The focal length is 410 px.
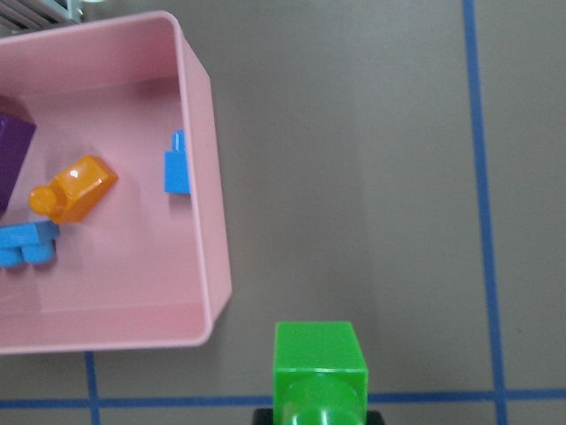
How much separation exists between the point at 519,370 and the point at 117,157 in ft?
1.410

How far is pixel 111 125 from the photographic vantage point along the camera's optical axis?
41.1 centimetres

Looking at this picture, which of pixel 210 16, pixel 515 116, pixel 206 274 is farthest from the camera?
pixel 210 16

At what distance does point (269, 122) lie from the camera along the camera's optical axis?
0.393m

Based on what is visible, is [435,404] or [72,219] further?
[72,219]

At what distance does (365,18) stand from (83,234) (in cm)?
34.8

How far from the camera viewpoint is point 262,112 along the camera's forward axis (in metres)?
0.394

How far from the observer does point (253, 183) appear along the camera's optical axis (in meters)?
0.395

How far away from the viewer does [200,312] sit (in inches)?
14.28

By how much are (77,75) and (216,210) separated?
0.186 metres

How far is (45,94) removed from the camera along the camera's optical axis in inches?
16.50

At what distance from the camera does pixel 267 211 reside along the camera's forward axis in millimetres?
393

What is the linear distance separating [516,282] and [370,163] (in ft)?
0.551

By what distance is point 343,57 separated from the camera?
38.4cm

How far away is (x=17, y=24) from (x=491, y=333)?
52.8cm

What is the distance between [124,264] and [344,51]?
0.979ft

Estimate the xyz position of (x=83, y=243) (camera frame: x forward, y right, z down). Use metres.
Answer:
(0.417, -0.204, 0.033)

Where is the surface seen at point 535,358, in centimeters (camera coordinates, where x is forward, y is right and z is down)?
(36.4, 22.5, 13.1)

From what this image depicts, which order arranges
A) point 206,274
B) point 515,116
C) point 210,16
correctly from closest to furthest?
point 206,274
point 515,116
point 210,16

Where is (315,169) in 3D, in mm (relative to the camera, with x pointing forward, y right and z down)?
(388, 30, -39)

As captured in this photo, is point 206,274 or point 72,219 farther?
point 72,219

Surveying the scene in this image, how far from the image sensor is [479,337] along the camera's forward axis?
14.58 inches
